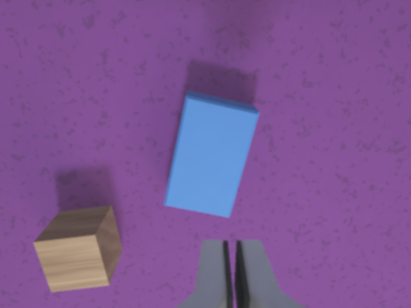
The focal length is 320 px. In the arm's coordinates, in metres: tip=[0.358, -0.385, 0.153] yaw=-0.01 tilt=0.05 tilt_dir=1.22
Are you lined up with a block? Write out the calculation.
Block: at (210, 153)
Going straight down, the gripper lands at: (219, 183)
Error right in the image ≈ -0.005 m
Error up in the image ≈ 0.018 m
Image right, in the arm's axes = (cos(yaw), sin(yaw)) = (cos(-0.01), sin(-0.01)) = (1.000, -0.010)
Image up, in the arm's axes = (-sin(yaw), cos(yaw)) = (0.010, 1.000)
Move = error right × image right + error up × image up = -0.005 × (1.000, -0.010) + 0.018 × (0.010, 1.000) = (-0.005, 0.018) m
New position = tip + move = (0.358, -0.385) + (-0.005, 0.018) = (0.353, -0.367) m
Distance to move = √((-0.005)² + 0.018²) = 0.019 m
Lined up (within 0.02 m)? 0.019 < 0.02, so yes
